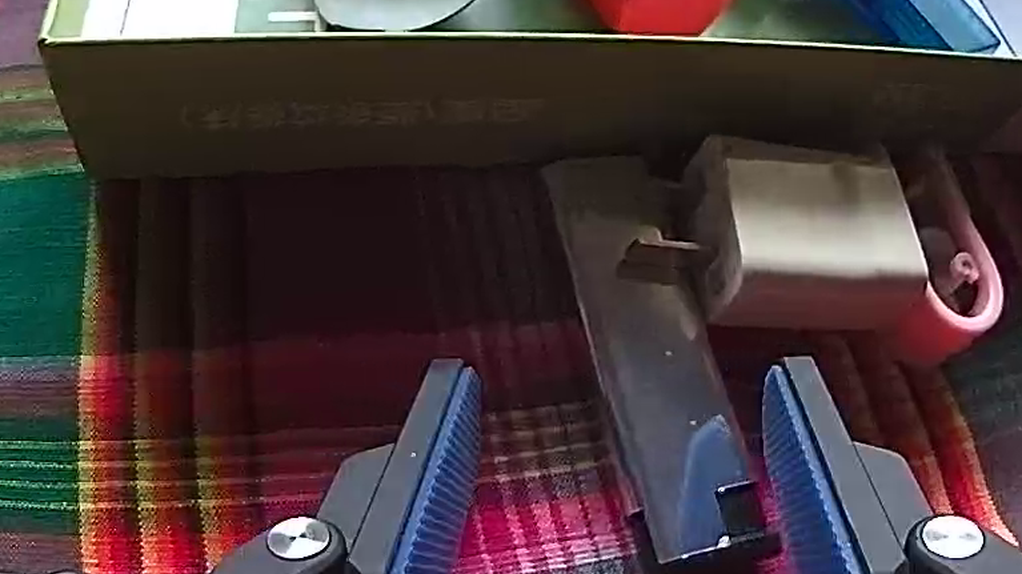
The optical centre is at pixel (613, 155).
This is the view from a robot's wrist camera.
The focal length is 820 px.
Operator: Estimate the offset from the camera to the dark flat bar in inches, expressed along x right, y down, z forward.
Robot: (0.3, 1.4, 5.0)
